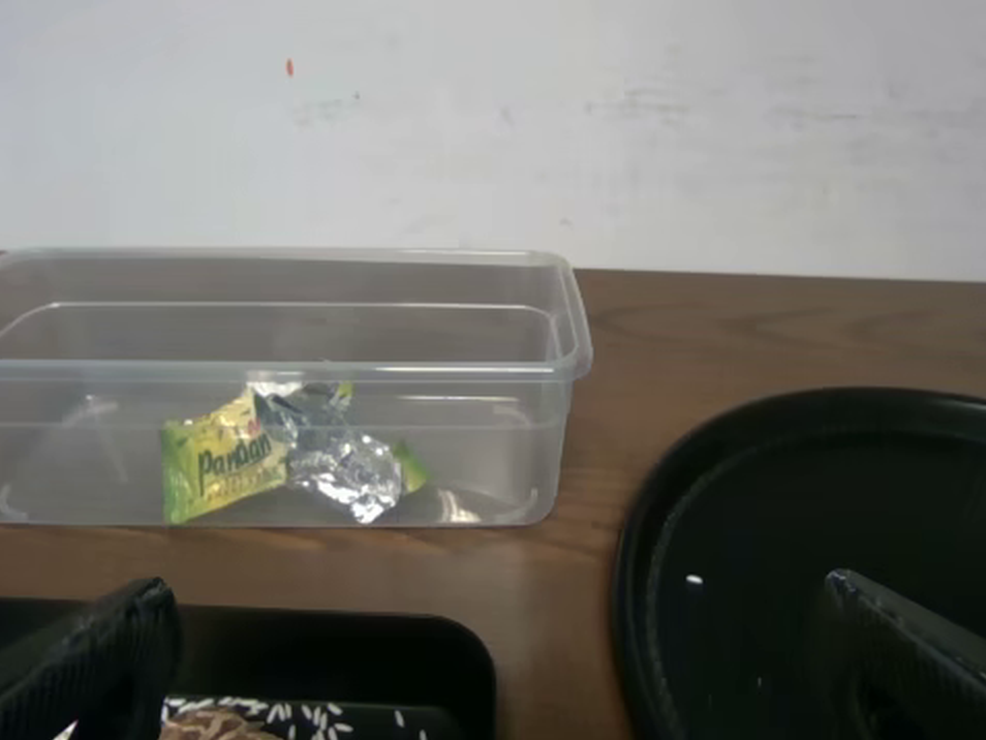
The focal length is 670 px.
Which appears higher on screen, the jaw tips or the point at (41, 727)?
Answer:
the jaw tips
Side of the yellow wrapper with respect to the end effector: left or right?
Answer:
left
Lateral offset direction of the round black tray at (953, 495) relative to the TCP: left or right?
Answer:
right
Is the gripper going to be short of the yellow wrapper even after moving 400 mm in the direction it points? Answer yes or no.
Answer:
no
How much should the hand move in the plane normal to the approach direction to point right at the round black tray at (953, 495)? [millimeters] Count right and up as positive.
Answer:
[244, -142]
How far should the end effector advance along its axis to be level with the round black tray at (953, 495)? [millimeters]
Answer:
220
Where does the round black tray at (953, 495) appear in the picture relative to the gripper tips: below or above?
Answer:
above
